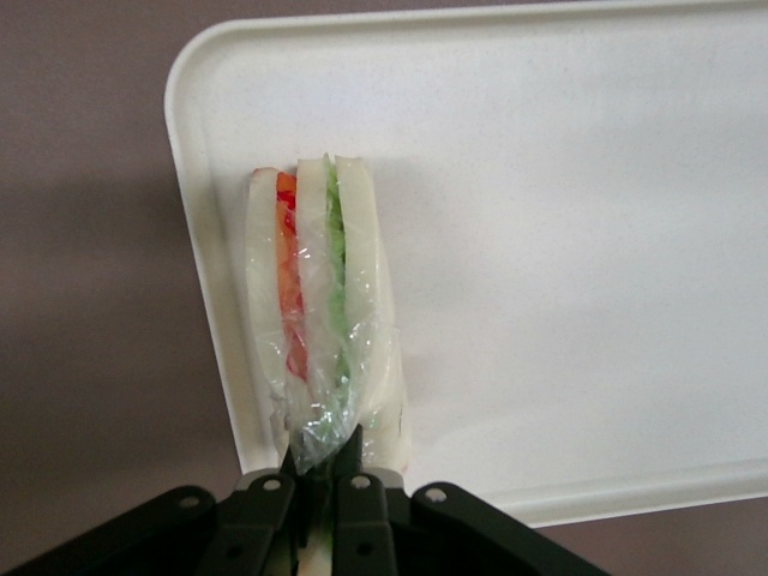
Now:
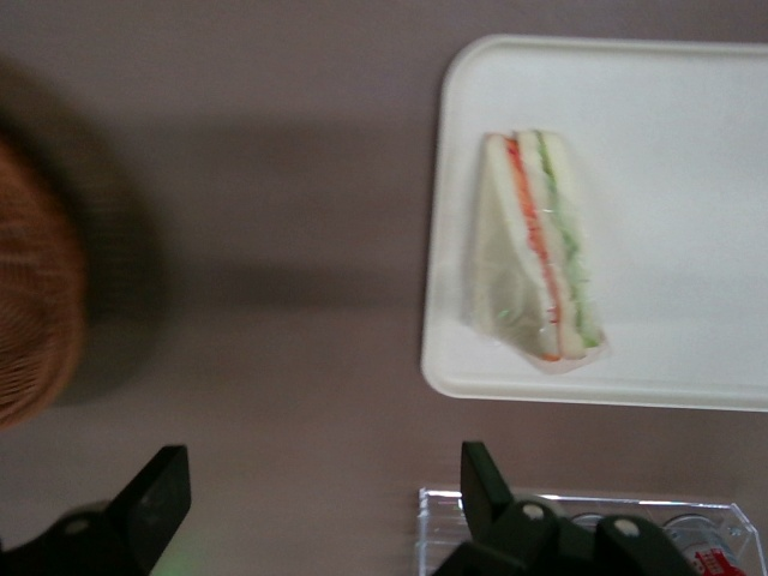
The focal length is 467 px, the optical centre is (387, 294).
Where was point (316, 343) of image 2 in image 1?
[88, 515]
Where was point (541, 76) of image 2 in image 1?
[319, 76]
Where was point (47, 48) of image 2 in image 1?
out of view
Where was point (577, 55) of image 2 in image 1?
[366, 39]
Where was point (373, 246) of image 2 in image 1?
[134, 363]
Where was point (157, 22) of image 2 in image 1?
out of view
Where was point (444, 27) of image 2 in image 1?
[146, 16]
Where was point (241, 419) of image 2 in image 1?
out of view
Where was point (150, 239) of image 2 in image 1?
out of view
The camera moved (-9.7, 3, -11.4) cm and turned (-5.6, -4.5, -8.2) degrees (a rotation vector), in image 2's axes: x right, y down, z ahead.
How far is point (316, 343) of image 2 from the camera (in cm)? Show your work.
Match in image 1: (88, 515)
Lens distortion: small
With the camera's turn undone = (88, 515) rotated by (5.6, 4.5, 8.2) degrees = (124, 415)
Shift in x = 124 - 316 = -192 px
Pixels from centre = 124 - 387 = -263 px
Depth = (focal length · move right - pixels from centre · move ahead) / shift = (467 · (-9.7) - (-263) · (-11.4)) / (-192) = (-4529.9 - 2998.2) / (-192) = -7528.1 / (-192) = 39.2 cm
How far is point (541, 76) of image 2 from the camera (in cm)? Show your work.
Match in image 1: (319, 76)
Lens distortion: small
With the camera's turn undone = (319, 76) rotated by (5.6, 4.5, 8.2) degrees = (390, 14)
Shift in x = 390 - 541 = -151 px
Pixels from centre = 390 - 387 = 3 px
Depth = (focal length · move right - pixels from centre · move ahead) / shift = (467 · (-9.7) - 3 · (-11.4)) / (-151) = (-4529.9 - (-34.2)) / (-151) = -4495.7 / (-151) = 29.8 cm
